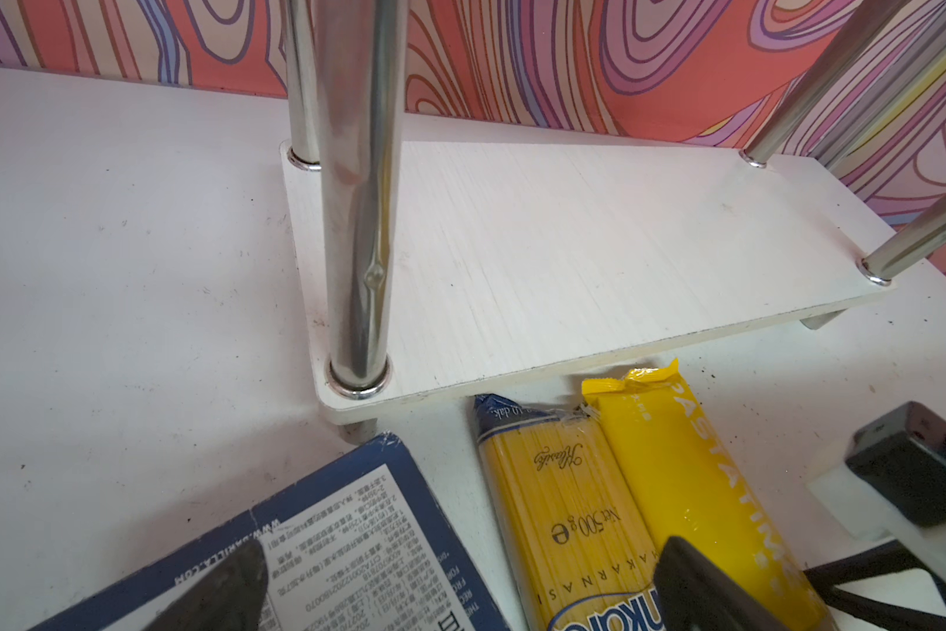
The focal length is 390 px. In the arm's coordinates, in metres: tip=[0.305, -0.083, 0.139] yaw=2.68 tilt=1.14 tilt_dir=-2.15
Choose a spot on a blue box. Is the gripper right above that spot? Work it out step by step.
Blue box: at (357, 579)
Spot straight below the gripper: (419, 597)
Offset right in the picture ≈ -0.022 m
Offset up in the picture ≈ 0.005 m
Picture right, in the arm's axes = (cos(yaw), sin(yaw)) = (cos(2.68), sin(2.68)) = (-0.895, 0.445)
Picture up, in the arm's axes = (-sin(yaw), cos(yaw)) = (-0.445, -0.895)
Move = offset right × picture right + offset up × picture up = -0.022 × (-0.895, 0.445) + 0.005 × (-0.445, -0.895) = (0.017, -0.014) m
Goal = tip + move = (0.305, -0.083) + (0.017, -0.014) = (0.322, -0.097) m
Length of the move = √(0.017² + (-0.014)²) = 0.022 m
Lined up (within 0.02 m)? 0.022 ≥ 0.02, so no
